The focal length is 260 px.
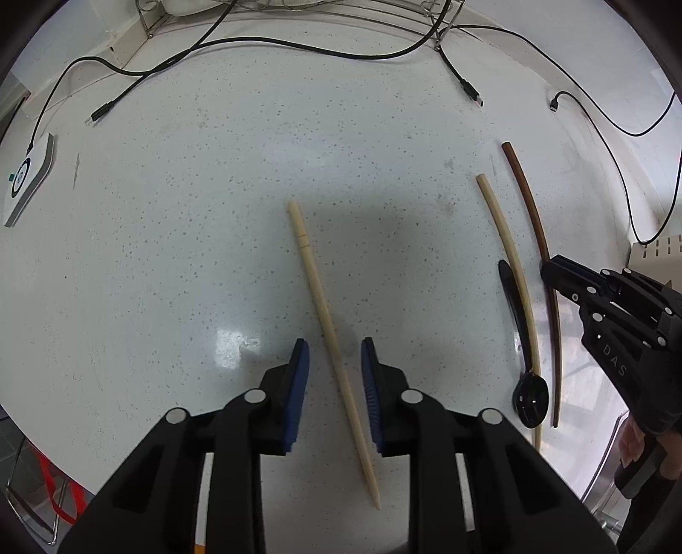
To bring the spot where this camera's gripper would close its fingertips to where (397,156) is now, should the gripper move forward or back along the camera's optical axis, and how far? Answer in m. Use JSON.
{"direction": "forward", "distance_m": 0.019}

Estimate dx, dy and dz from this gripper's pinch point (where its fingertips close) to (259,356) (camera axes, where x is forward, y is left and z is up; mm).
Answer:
(1, 41, -3)

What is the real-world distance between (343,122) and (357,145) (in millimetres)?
20

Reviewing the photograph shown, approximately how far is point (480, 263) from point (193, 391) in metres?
0.192

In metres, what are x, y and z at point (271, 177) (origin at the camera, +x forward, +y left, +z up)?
(0.138, 0.038, 0.062)

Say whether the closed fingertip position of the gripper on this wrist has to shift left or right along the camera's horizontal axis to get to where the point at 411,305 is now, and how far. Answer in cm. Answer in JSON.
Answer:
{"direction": "right", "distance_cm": 4.2}

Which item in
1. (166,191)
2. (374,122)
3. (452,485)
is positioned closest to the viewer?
(452,485)

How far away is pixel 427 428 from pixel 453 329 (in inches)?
3.77

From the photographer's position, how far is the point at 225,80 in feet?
0.449

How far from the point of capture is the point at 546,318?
159 millimetres

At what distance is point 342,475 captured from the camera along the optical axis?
0.133 m

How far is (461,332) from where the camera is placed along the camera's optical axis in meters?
0.148

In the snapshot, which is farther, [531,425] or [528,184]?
[528,184]

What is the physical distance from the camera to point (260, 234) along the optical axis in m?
0.136

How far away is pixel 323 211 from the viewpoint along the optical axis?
0.141 meters

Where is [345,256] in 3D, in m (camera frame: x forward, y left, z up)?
(0.141, -0.004, 0.016)

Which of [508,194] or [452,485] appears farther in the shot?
[508,194]

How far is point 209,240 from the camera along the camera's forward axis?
0.431ft

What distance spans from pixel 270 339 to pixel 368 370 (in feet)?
0.189

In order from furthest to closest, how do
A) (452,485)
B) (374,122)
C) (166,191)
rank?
(374,122), (166,191), (452,485)

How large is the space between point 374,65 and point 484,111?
0.101 m

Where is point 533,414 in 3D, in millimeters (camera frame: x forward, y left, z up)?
(138, -147, -97)

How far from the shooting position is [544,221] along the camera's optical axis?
0.164m

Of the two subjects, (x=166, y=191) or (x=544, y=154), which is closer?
(x=166, y=191)

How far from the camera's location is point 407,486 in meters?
0.137

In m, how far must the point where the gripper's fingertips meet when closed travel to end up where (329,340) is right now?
0.010
